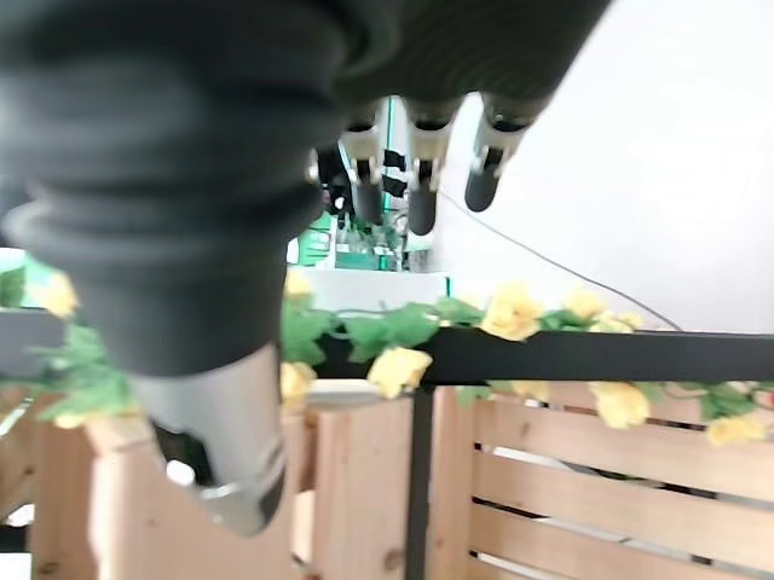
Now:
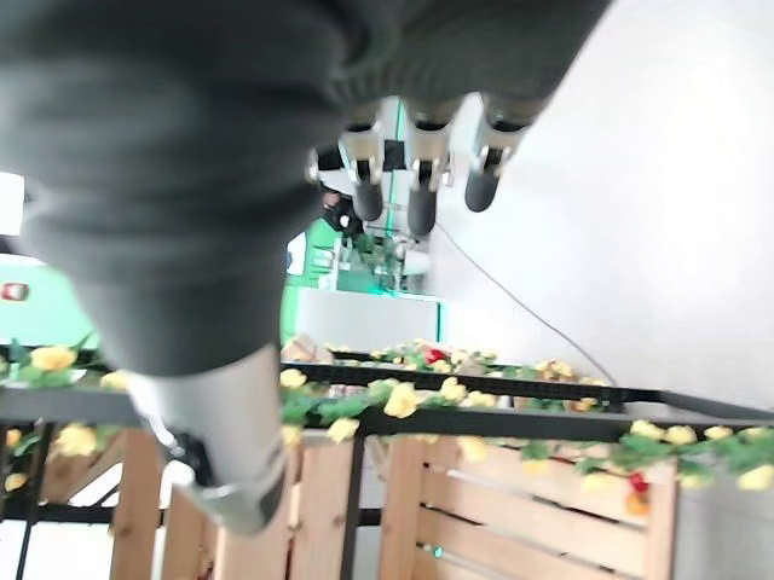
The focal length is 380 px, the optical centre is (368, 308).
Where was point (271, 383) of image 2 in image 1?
on the gripper
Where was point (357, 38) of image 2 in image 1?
on the gripper
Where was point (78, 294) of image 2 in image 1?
on the gripper
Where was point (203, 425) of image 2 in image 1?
on the gripper
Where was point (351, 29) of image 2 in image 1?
on the gripper
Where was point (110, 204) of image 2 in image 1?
on the gripper
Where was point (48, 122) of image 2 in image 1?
on the gripper
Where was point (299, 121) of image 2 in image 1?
on the gripper
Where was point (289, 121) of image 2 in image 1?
on the gripper
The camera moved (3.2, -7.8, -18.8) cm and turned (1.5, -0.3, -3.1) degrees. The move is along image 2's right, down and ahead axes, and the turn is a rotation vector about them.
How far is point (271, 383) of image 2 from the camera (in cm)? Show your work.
Same point in image 1: it moves with the camera, so can't triangulate
Depth ≈ 8.2 cm
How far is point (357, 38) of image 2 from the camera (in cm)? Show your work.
Same point in image 1: it moves with the camera, so can't triangulate
Depth ≈ 5.4 cm
